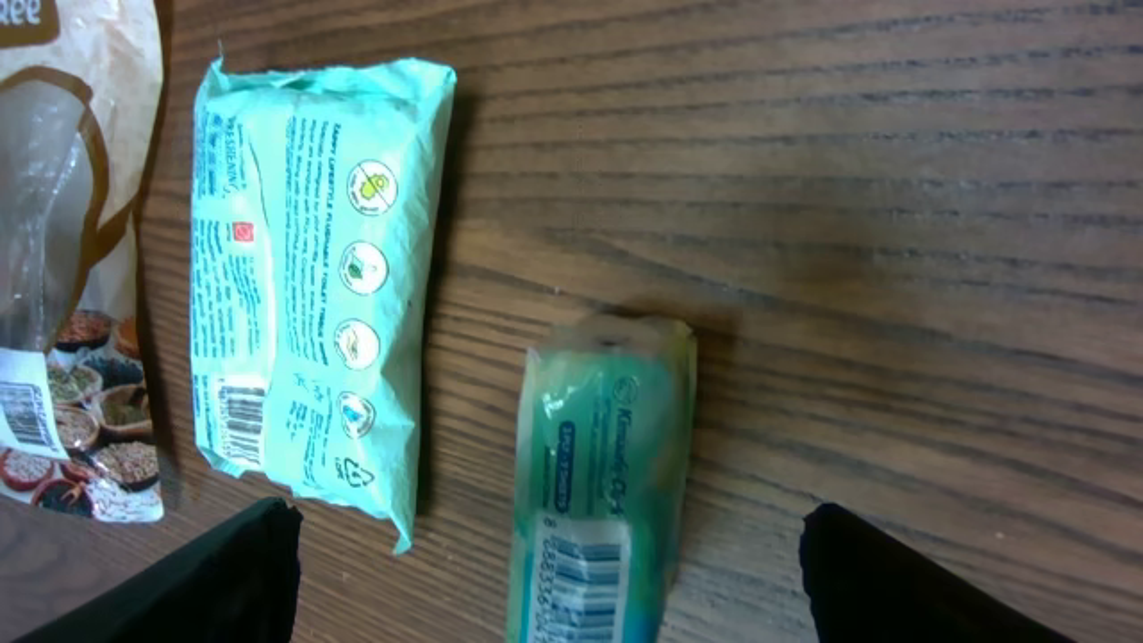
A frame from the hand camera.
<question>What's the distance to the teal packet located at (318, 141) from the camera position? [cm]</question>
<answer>About 13.9 centimeters.</answer>
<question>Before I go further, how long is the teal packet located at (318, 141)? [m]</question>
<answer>Approximately 0.116 meters.</answer>
